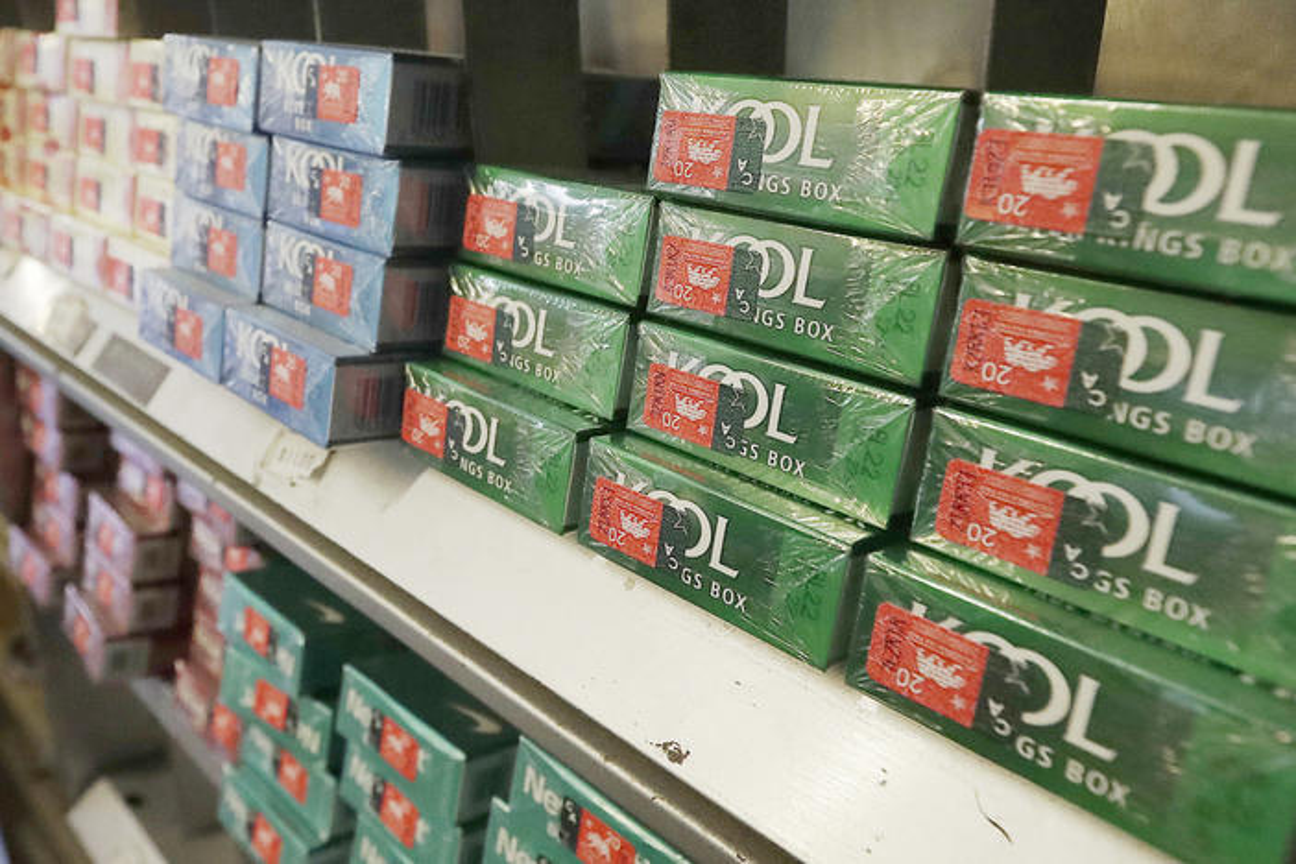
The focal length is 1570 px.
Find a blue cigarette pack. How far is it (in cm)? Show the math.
Location: (364, 98)
Endpoints: (261, 84), (466, 113)
Apparent size = sqrt((466 - 261)^2 + (113 - 84)^2) = 207 px
Physical size: about 4.6 cm
Depth = focal length * physical size / apparent size = 1570 * 4.6 / 207 = 34.9 cm
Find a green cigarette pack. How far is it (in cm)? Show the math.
Location: (811, 150)
Endpoints: (656, 132), (959, 165)
Apparent size = sqrt((959 - 656)^2 + (165 - 132)^2) = 305 px
Physical size: about 5.5 cm
Depth = focal length * physical size / apparent size = 1570 * 5.5 / 305 = 28.3 cm
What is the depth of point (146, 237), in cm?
47.5
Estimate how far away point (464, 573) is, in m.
0.338
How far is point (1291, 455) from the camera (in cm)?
23.9
